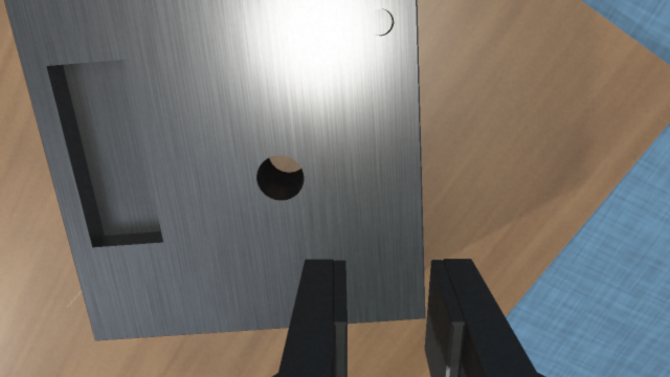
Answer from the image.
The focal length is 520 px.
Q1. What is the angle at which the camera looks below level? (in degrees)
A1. 71

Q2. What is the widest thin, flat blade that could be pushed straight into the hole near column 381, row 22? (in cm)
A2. 0.7

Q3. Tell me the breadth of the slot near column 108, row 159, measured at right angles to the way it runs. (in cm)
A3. 2.3

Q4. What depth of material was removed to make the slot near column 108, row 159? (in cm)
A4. 0.9

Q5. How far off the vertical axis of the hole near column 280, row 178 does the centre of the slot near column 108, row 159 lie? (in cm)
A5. 5.1

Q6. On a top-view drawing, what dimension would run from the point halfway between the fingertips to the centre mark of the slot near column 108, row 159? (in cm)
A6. 8.0

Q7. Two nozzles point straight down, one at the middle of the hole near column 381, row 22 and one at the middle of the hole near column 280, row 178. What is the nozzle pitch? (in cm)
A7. 5.3

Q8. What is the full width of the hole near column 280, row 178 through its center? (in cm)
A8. 1.4

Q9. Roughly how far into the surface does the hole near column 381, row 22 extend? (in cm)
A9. 0.6

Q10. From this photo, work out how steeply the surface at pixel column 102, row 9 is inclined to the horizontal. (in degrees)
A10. 0

